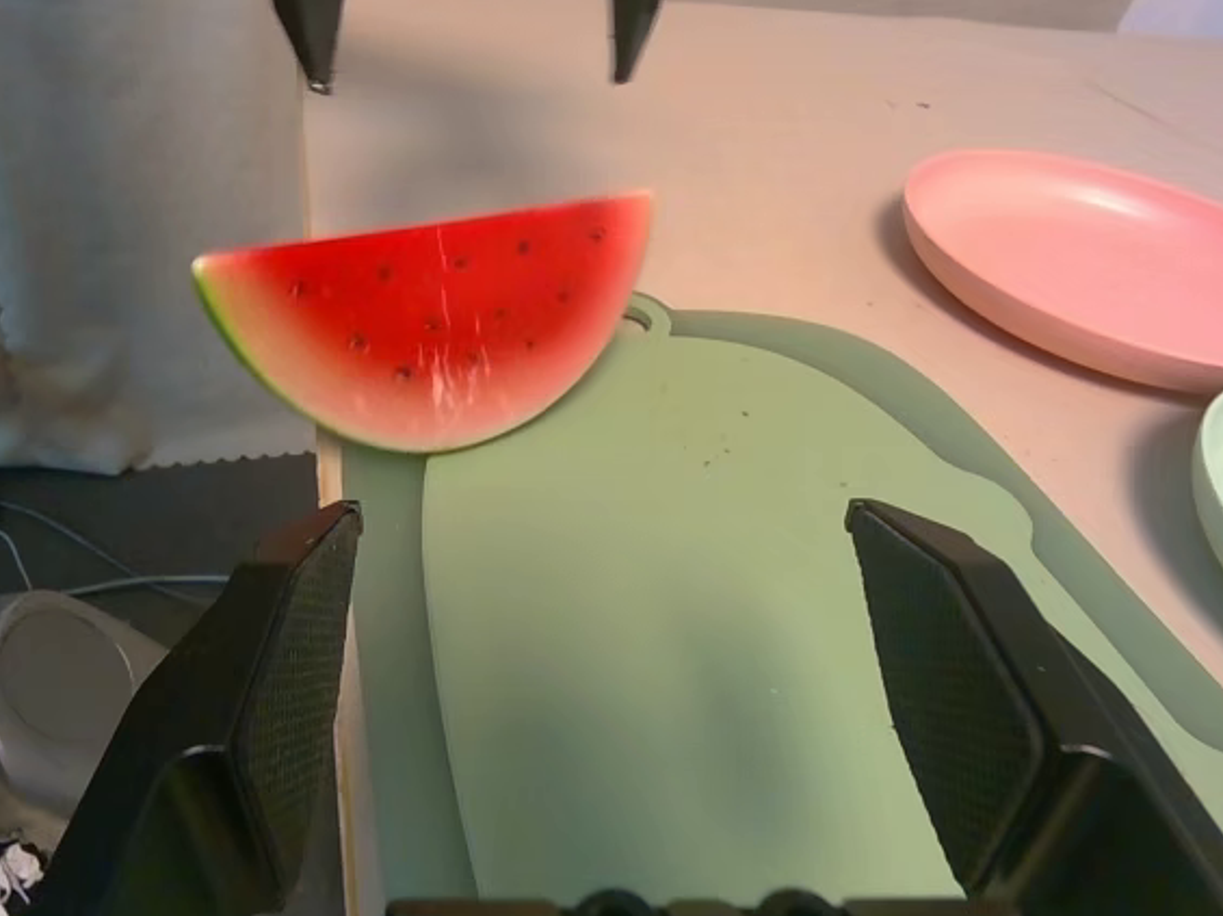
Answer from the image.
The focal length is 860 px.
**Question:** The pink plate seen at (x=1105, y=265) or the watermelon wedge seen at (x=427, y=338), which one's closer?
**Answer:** The watermelon wedge.

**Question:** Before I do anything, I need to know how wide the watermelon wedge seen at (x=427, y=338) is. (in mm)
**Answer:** 65mm.

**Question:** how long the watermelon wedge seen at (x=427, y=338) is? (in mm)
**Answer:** 114mm.

